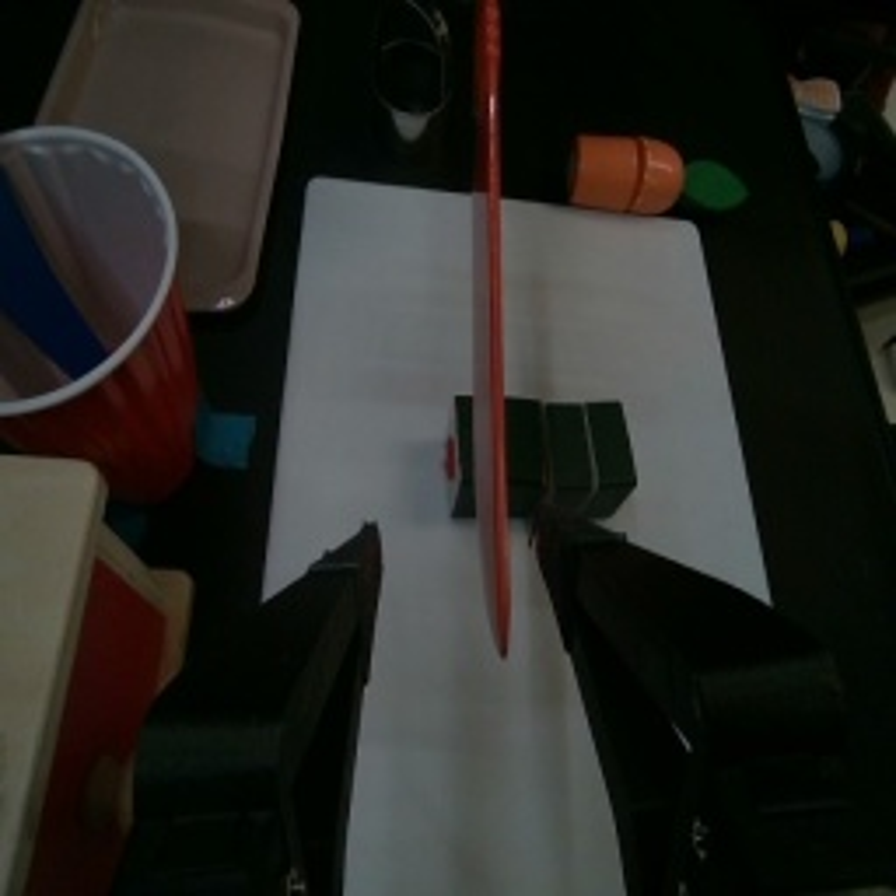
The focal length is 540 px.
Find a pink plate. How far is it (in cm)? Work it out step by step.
Position in the image: (155, 71)
Opposite edges: (36, 122), (278, 162)
Apparent span = √((278 - 36)² + (162 - 122)²) = 245 px
Physical span ≈ 16.6 cm
Distance = focal length · physical span / apparent span = 540 · 16.6 / 245 = 36.6 cm
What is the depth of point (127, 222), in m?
0.260
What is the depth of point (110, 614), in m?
0.211
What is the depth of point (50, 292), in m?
0.245
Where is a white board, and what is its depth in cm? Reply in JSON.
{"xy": [386, 316], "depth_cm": 36.0}
